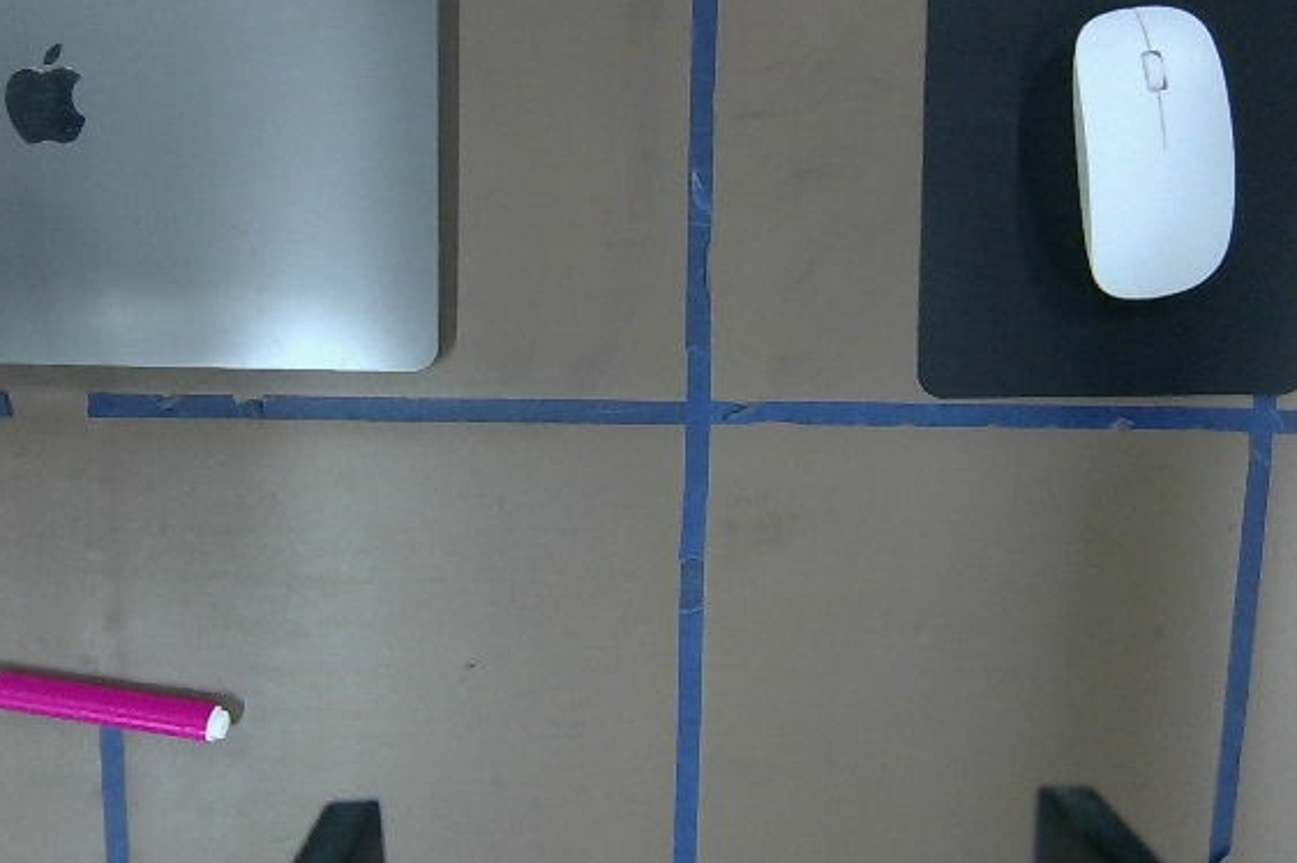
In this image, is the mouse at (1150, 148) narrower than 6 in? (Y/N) Y.
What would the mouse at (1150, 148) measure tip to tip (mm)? 111
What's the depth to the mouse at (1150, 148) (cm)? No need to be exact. 41
